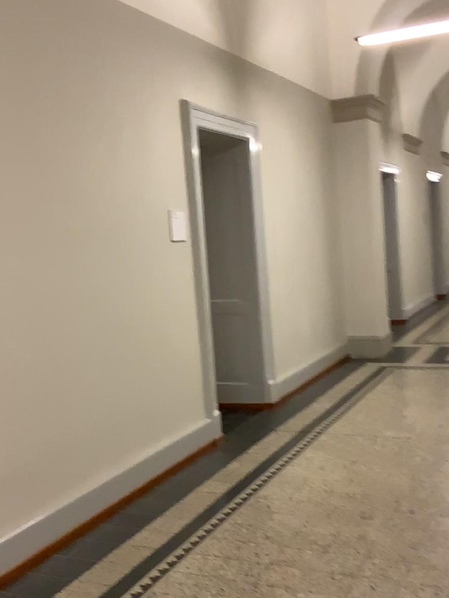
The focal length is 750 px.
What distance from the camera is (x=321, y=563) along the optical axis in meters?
3.40

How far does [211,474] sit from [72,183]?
2.01m

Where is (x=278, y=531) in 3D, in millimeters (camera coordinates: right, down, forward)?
(272, 1169, 3788)

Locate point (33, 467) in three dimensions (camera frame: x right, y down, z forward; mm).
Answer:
(-972, 859, 3823)

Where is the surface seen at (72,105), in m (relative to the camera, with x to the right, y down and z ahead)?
(-0.85, -1.09, 4.23)

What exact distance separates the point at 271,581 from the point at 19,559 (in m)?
1.22

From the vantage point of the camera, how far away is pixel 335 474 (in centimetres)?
458

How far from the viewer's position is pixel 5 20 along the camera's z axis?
3.73 meters

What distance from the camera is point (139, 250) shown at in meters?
4.83

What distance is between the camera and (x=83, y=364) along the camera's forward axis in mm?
4245

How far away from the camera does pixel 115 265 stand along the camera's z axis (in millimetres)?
4569

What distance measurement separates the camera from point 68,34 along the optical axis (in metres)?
4.23

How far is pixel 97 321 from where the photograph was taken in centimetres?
439

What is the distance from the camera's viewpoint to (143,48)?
499 cm
